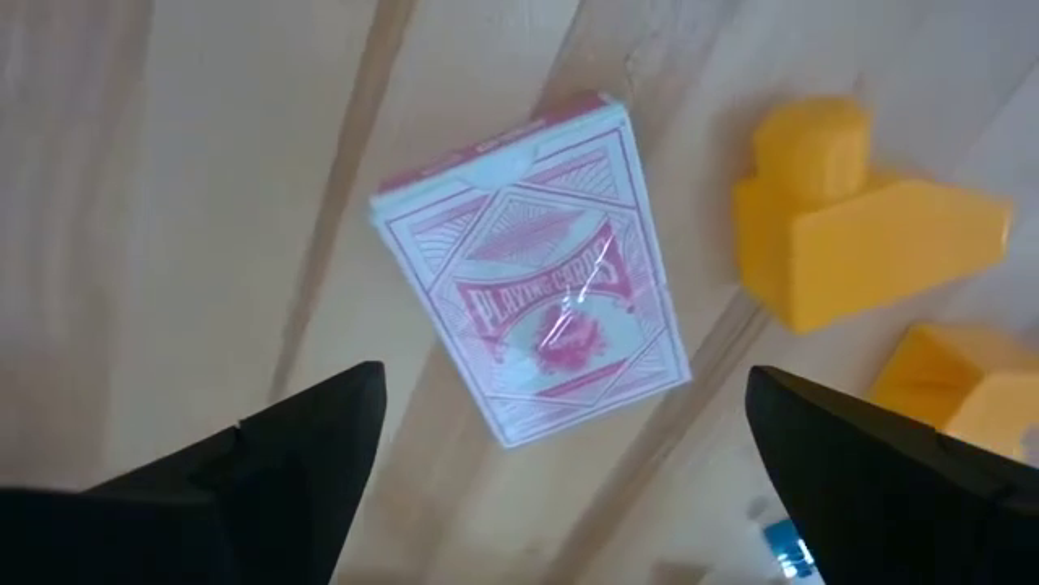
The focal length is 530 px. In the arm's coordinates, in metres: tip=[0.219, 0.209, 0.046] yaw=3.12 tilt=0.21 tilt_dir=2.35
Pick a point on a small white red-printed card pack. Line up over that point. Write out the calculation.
Small white red-printed card pack: pixel (513, 225)
Spot straight below the gripper: (539, 302)
Gap right in the picture ≈ -0.006 m
Gap up in the picture ≈ 0.023 m
Picture right, in the arm's axes = (cos(yaw), sin(yaw)) = (cos(3.12), sin(3.12)) = (-1.000, 0.022)
Picture up, in the arm's axes = (-sin(yaw), cos(yaw)) = (-0.022, -1.000)
Move = gap right × picture right + gap up × picture up = -0.006 × (-1.000, 0.022) + 0.023 × (-0.022, -1.000) = (0.005, -0.023) m
Goal = tip + move = (0.219, 0.209) + (0.005, -0.023) = (0.224, 0.186) m
Length of the move = √(0.005² + (-0.023)²) = 0.024 m
Lined up before the move (within 0.02 m)? 0.024 ≥ 0.02, so no
